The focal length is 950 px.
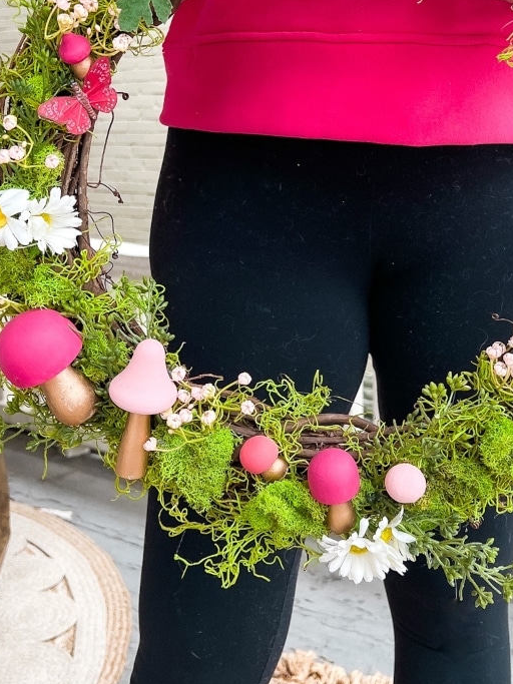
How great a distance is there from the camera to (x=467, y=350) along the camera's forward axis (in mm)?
685

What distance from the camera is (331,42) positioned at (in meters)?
0.62

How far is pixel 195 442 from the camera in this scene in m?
0.65

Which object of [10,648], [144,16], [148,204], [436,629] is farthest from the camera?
[148,204]

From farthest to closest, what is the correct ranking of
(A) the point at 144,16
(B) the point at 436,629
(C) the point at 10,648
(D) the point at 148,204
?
(D) the point at 148,204 > (C) the point at 10,648 > (B) the point at 436,629 > (A) the point at 144,16

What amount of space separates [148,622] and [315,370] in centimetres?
21

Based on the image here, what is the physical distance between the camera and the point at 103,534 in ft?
7.16

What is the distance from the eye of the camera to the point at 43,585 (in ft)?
6.25

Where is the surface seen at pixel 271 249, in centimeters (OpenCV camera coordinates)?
(1, -6, 66)

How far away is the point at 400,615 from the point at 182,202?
0.39 meters

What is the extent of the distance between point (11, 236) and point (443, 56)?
318mm

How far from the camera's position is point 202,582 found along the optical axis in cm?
68

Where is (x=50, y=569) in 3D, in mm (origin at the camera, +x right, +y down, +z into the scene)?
(-409, 452, 1973)

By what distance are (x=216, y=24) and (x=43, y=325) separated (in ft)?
0.78

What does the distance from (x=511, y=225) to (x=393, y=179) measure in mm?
93

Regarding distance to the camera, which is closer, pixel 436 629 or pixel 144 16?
pixel 144 16

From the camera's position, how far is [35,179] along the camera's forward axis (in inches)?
26.4

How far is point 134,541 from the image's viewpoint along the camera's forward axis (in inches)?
84.3

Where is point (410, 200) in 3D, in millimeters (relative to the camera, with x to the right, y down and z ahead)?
(107, -98, 651)

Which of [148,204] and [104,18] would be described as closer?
[104,18]

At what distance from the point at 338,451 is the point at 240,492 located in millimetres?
75

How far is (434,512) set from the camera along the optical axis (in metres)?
0.67

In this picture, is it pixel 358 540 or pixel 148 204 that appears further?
pixel 148 204
